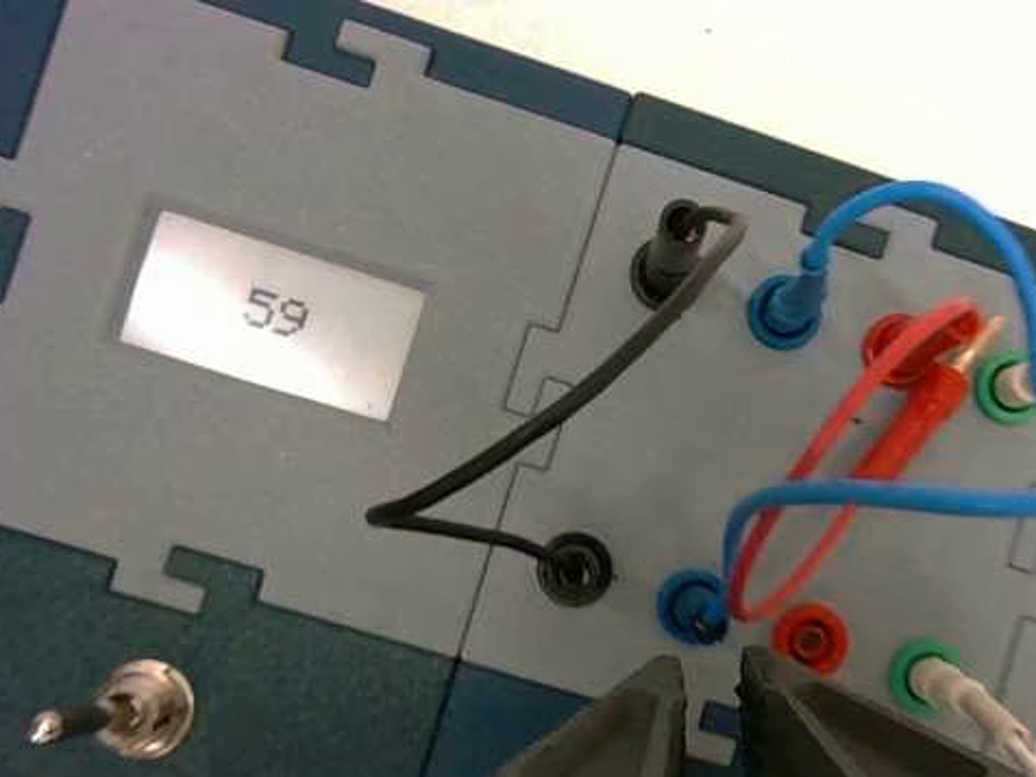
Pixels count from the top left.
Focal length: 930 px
What's the span of the small display along its longest direction? Round it.
~5 cm
Could a parallel gripper set to 5 cm close around the small display? Reply YES or NO.
YES
